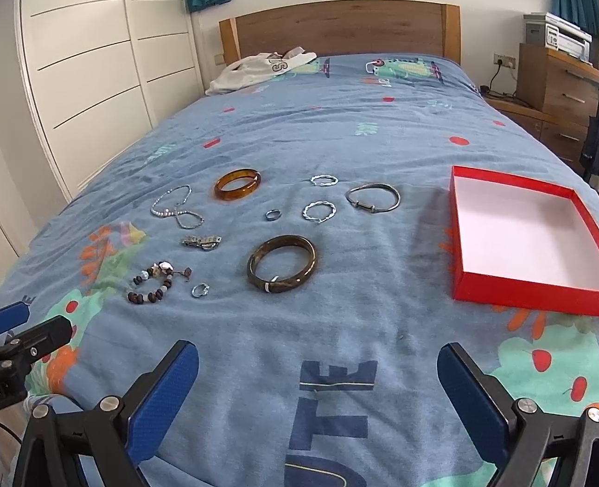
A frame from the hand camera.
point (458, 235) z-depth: 245 mm
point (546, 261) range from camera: 236 mm
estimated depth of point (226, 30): 1527 mm
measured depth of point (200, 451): 169 mm
